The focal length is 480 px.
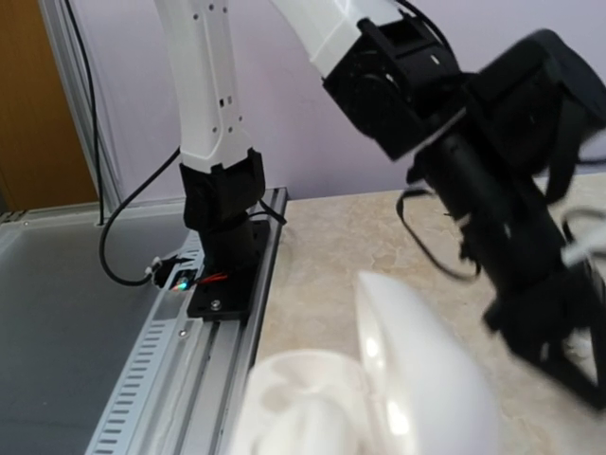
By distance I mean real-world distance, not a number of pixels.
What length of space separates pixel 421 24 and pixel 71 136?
1284 mm

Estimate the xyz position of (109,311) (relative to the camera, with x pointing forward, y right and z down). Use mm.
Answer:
(544, -223, 99)

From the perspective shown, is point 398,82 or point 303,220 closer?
point 398,82

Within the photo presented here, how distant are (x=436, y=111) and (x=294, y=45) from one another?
420mm

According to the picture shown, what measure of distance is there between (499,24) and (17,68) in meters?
1.287

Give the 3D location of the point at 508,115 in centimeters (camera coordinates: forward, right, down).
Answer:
(25.8, 12.0, -6.4)

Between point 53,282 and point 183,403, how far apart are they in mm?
323

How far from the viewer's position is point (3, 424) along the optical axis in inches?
15.86

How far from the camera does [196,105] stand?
17.77 inches

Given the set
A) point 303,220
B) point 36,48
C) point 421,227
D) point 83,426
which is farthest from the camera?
point 36,48

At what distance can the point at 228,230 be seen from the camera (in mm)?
539

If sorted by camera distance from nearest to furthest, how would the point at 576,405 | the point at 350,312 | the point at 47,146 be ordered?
the point at 576,405 < the point at 350,312 < the point at 47,146

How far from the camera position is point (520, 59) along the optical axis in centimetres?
24.5

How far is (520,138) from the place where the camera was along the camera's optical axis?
25.7 cm

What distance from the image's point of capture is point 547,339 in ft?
0.887

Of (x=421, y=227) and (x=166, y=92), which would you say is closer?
(x=421, y=227)

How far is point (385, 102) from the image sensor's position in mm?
293

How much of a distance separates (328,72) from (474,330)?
277 millimetres

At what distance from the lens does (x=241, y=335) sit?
1.573 feet

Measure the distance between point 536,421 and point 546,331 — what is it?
11.7 cm

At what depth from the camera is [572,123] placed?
232mm

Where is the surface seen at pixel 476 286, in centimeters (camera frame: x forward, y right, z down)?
(49.0, 18.8, 6.2)

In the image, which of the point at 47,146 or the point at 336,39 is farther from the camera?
the point at 47,146
